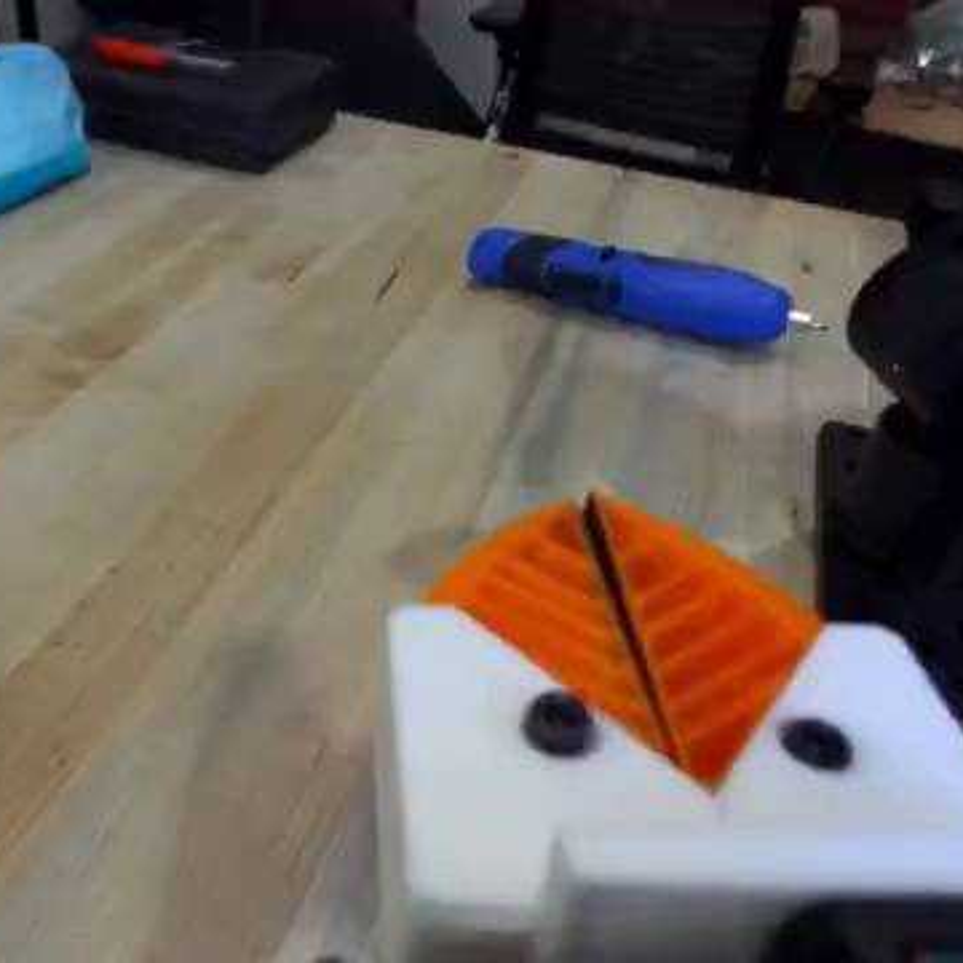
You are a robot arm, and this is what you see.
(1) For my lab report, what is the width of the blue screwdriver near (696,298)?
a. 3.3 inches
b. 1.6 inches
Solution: b.
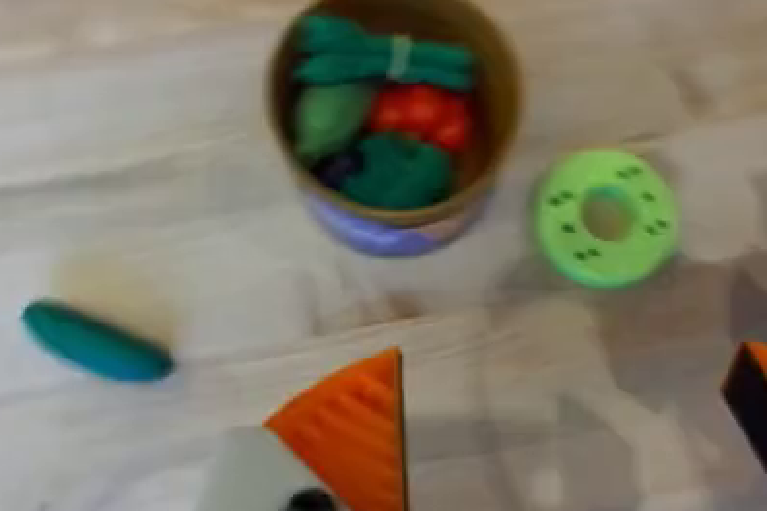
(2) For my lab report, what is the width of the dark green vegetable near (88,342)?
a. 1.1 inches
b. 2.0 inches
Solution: a.
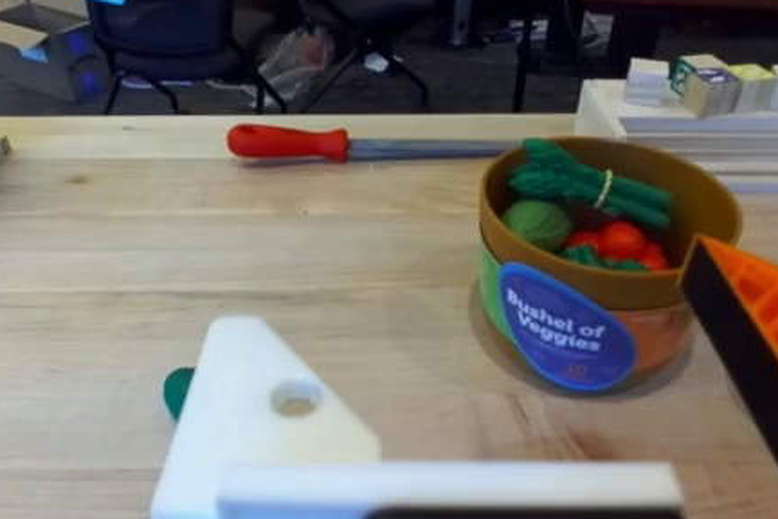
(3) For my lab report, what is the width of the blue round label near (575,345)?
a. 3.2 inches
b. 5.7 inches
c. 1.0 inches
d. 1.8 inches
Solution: a.
